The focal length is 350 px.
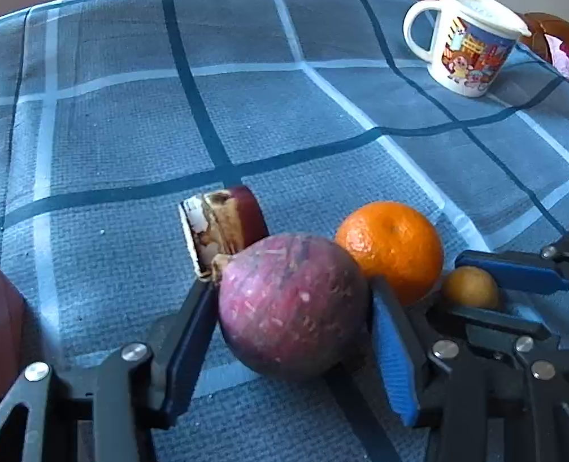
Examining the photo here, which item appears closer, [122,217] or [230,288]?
[230,288]

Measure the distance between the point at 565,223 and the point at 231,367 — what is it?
0.829ft

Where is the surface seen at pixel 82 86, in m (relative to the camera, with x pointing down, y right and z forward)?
(-0.099, -0.145, 0.199)

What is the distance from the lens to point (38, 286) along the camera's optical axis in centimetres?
12.4

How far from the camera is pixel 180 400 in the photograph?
0.074 m

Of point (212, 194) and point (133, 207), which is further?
point (133, 207)

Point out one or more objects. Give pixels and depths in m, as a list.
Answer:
- lidded cartoon mug (467, 48): 0.258 m
- round purple fruit (294, 308): 0.093 m
- blue plaid tablecloth (243, 104): 0.225 m

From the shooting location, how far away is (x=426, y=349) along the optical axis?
0.255ft

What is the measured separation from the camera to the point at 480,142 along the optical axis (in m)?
0.249

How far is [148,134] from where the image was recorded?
19.4 cm

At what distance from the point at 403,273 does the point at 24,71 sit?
0.286 metres

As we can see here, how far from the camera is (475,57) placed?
0.855 feet

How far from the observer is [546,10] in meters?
1.631

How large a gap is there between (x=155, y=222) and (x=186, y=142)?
63mm

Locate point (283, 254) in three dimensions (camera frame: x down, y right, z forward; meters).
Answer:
(0.007, 0.000, 0.100)

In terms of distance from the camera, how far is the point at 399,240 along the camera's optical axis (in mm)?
125

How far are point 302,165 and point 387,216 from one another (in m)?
0.078
